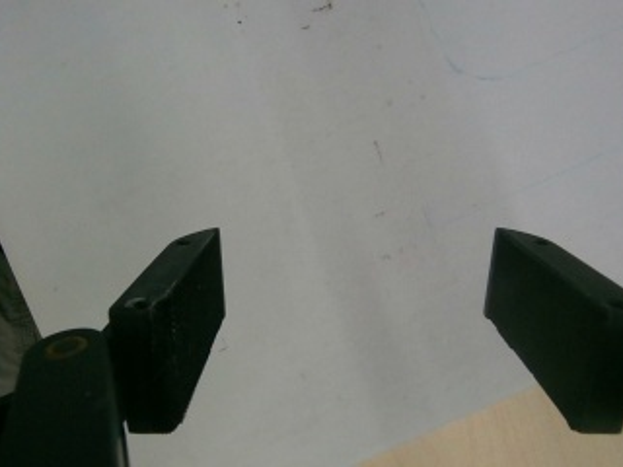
I want to know how far the surface at [361, 349] is from the camera. [cm] Number only.
26.9
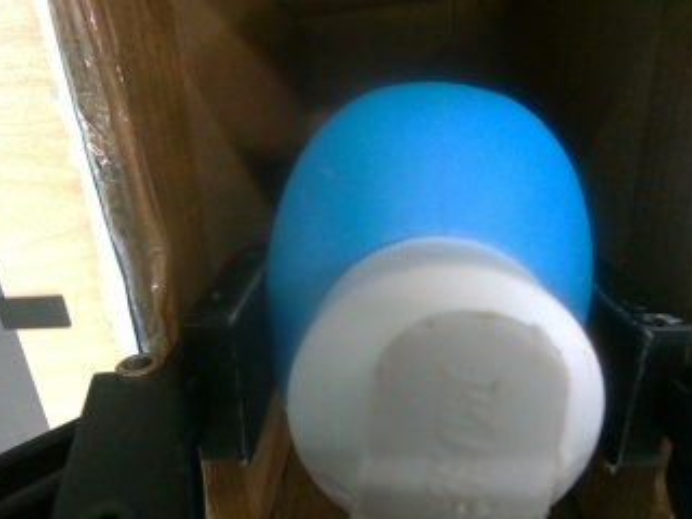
I want to know how far the surface at [219, 100] is from the camera. [cm] Number only.
11.2
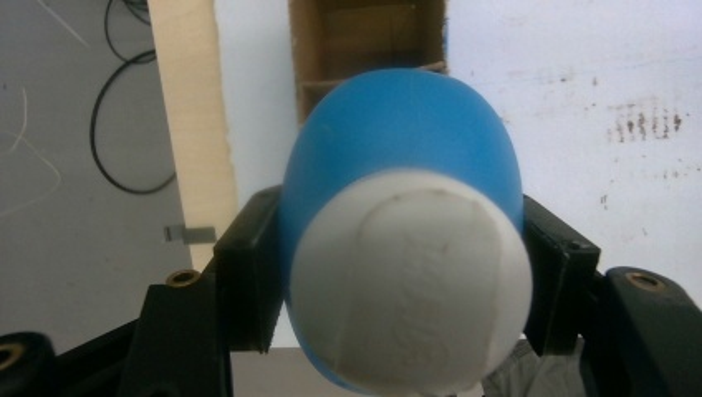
I want to know how far the surface at [121, 243] is from the camera. [cm] Number only.
118.5
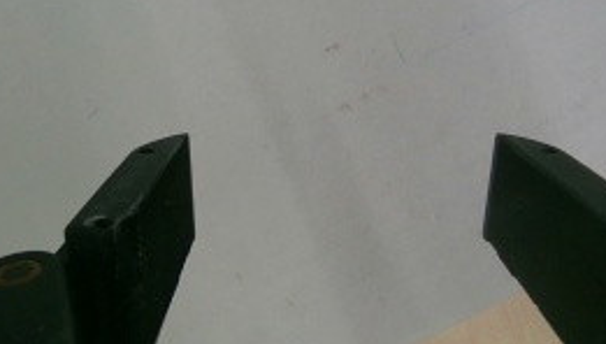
I want to know how far the surface at [558, 296] is from the camera. [cm] Number only.
8.3
